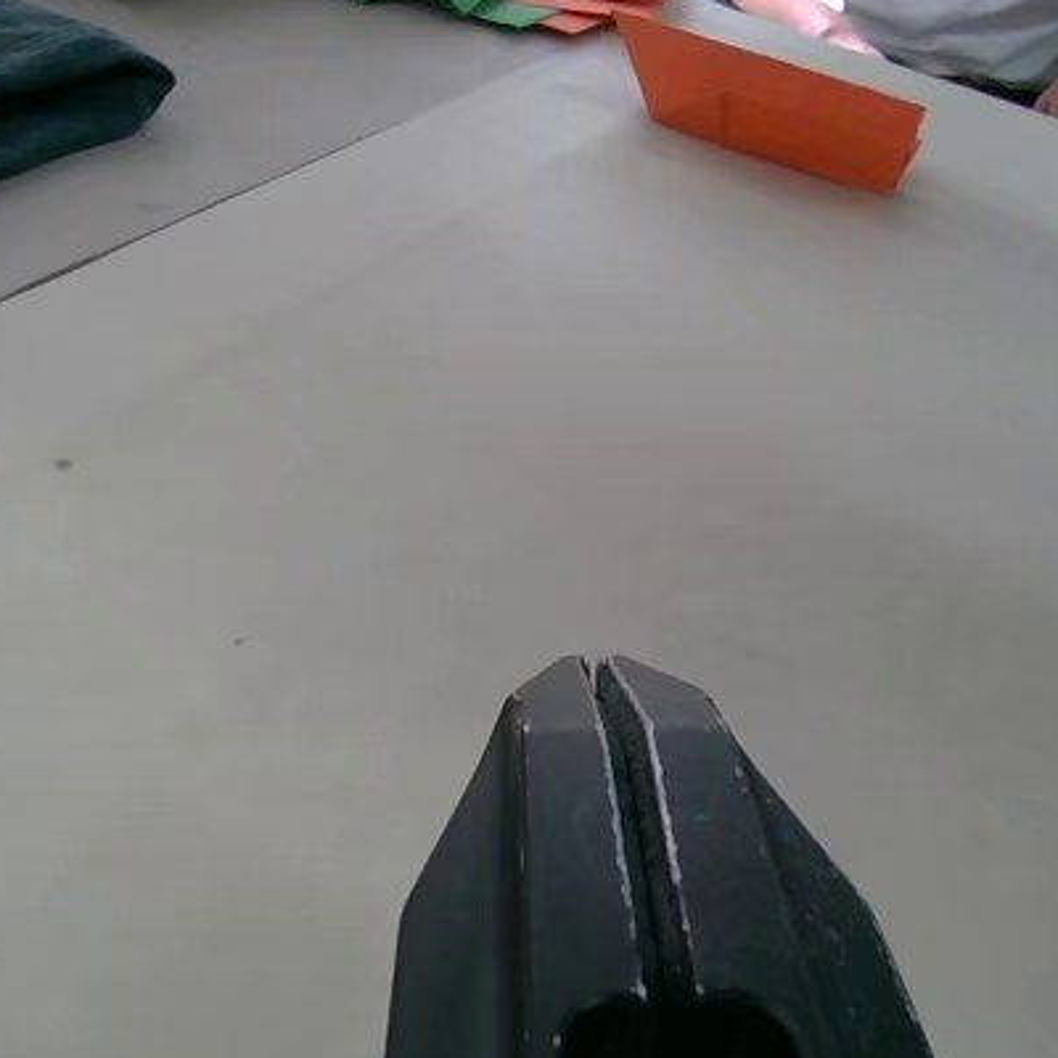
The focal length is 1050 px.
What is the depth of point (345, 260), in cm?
33.4
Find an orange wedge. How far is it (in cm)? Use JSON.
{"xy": [765, 107], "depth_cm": 45.0}
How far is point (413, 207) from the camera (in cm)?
37.2
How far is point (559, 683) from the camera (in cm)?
8.9
